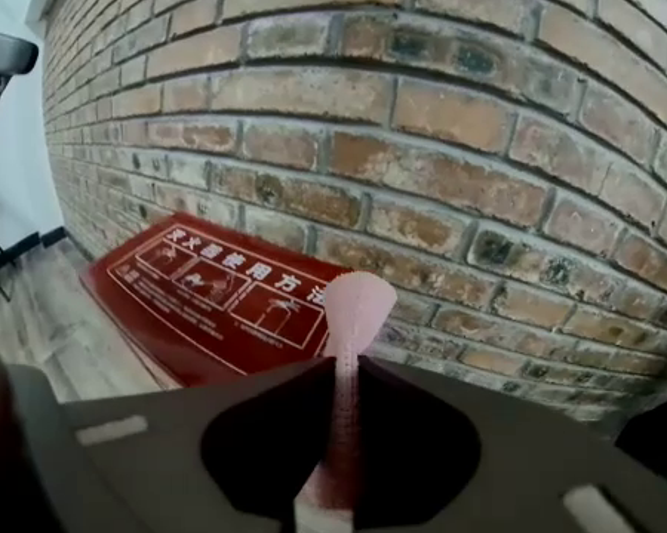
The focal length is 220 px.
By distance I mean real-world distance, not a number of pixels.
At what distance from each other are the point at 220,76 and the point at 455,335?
0.474 metres

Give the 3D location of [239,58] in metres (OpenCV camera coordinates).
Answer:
(-0.119, -0.247, 0.196)

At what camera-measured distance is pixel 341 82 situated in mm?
180

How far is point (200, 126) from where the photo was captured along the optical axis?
264mm

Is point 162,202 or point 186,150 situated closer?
point 186,150

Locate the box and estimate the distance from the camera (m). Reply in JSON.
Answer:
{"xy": [209, 286], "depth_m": 0.226}

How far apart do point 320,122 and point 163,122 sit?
0.969 feet

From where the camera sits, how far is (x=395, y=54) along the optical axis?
5.88 inches

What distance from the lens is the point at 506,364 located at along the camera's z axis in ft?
0.906

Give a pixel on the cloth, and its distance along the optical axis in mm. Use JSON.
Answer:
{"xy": [353, 316], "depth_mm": 115}

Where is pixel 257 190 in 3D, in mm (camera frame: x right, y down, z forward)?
(-104, -102, 284)

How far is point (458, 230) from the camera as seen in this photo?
0.700 ft

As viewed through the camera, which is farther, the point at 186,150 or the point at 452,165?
the point at 186,150

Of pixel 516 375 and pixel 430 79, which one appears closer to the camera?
pixel 430 79

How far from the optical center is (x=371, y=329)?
4.40 inches

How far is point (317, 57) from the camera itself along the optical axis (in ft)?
0.567

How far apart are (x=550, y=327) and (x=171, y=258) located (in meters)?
0.507

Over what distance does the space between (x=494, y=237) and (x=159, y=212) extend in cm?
58.0

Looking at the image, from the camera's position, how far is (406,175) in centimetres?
20.7
